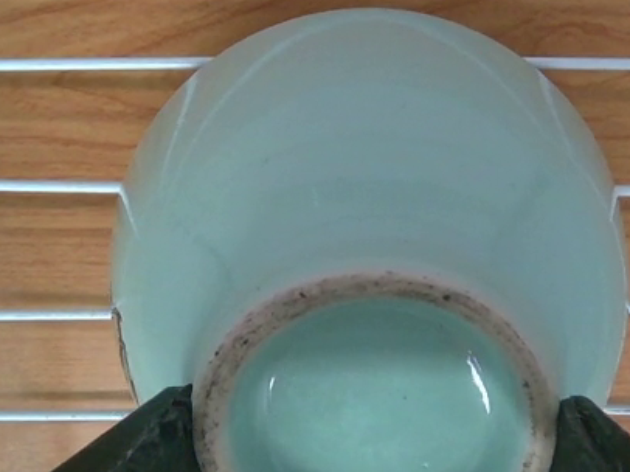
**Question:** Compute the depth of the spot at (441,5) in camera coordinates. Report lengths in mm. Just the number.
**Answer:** 153

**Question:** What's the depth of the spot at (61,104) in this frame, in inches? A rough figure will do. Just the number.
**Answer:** 7

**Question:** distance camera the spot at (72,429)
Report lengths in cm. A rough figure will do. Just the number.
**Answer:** 19

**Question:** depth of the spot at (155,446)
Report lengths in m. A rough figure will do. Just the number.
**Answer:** 0.08

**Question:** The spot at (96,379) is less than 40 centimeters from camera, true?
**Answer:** yes

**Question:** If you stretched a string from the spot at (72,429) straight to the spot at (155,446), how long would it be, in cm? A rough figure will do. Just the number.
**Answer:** 13

